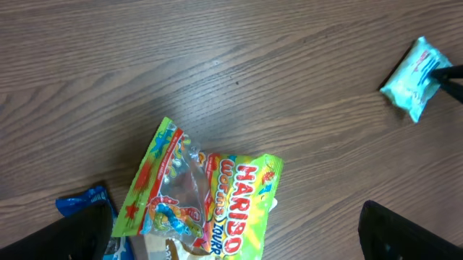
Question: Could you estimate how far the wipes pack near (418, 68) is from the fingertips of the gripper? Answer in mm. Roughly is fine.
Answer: about 448 millimetres

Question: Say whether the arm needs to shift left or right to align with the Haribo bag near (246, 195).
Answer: right

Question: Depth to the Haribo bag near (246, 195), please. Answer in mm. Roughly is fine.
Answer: about 277 millimetres

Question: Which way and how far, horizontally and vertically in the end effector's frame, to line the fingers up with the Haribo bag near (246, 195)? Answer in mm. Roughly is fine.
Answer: right by 17 millimetres and down by 118 millimetres

